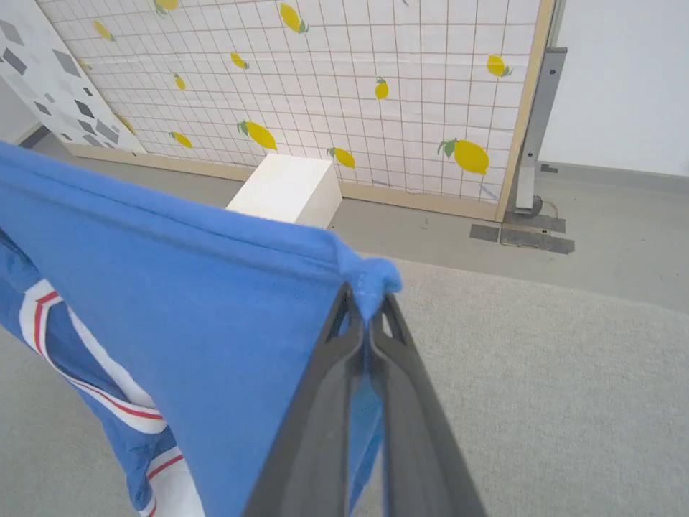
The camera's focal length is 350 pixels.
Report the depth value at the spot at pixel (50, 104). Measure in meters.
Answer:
Its depth is about 1.329 m.
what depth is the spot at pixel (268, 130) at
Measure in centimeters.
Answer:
About 100.9 cm from the camera.
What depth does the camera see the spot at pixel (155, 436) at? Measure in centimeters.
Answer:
32.3 cm from the camera.
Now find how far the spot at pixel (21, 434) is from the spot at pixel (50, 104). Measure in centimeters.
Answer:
About 141.2 cm.
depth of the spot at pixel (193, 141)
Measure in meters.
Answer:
Depth: 1.188 m.
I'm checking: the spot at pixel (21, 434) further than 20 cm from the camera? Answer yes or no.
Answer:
yes
